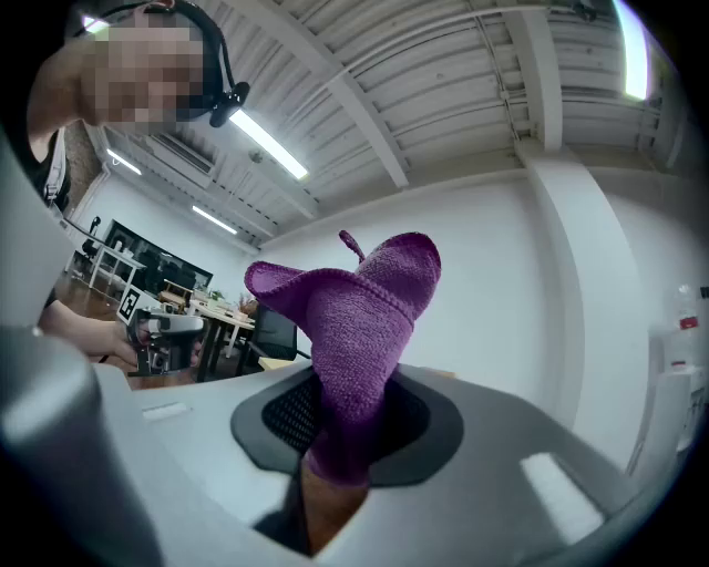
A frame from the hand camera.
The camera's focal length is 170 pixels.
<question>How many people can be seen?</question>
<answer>One person can be seen.</answer>
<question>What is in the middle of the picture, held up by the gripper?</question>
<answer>It is a purple cloth.</answer>
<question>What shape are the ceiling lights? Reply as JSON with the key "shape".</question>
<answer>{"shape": "long thin strips"}</answer>
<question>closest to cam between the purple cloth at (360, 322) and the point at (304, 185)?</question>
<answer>the purple cloth at (360, 322)</answer>
